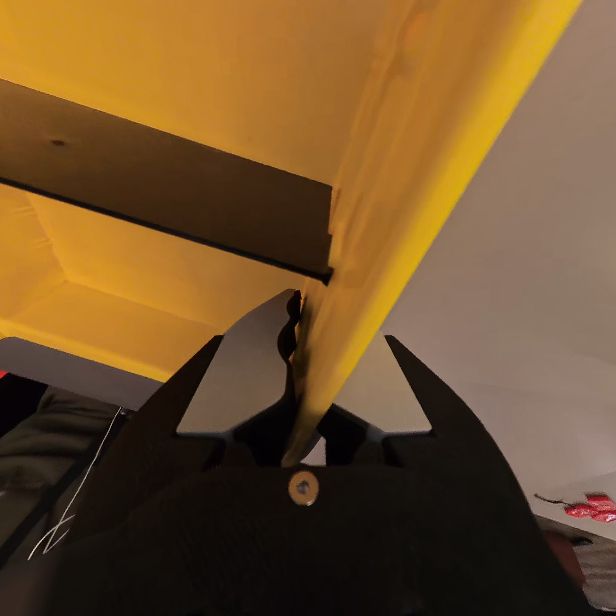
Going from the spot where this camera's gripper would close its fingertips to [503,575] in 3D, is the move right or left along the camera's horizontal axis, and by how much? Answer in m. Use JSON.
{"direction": "right", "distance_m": 0.032}

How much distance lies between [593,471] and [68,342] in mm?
453

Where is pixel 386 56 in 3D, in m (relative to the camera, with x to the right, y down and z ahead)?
(0.025, -0.080, 0.083)

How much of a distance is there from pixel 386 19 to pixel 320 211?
0.208 ft

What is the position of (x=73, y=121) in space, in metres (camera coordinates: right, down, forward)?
(-0.095, -0.076, 0.105)

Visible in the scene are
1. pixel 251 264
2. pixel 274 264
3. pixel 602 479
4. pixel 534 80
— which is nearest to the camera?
pixel 274 264

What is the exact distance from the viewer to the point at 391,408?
0.070 metres

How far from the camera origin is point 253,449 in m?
0.069

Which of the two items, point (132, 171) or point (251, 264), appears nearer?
point (132, 171)

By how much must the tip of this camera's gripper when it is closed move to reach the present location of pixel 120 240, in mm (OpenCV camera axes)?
(-120, -37, 22)

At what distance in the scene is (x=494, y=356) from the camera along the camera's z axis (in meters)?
0.176

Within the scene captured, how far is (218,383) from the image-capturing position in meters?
0.077

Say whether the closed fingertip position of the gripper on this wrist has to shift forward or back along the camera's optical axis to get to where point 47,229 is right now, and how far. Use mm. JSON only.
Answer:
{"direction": "forward", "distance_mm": 27}

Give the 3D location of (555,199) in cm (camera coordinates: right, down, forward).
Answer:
(10.9, -4.8, 11.3)

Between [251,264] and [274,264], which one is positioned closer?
[274,264]

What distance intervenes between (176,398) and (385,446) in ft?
0.187

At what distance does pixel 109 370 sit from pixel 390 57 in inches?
14.56

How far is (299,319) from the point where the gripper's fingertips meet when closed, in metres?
0.023

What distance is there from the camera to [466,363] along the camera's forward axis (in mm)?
186

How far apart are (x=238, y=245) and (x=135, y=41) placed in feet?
0.343

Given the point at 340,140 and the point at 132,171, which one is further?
the point at 340,140

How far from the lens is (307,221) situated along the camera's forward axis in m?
0.091

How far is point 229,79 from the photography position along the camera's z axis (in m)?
0.104

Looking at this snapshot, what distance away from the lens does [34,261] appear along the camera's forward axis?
17.5cm

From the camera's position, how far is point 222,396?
0.240ft

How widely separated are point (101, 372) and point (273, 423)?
1.113ft

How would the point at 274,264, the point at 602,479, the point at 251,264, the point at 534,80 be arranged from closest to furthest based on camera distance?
1. the point at 274,264
2. the point at 534,80
3. the point at 251,264
4. the point at 602,479
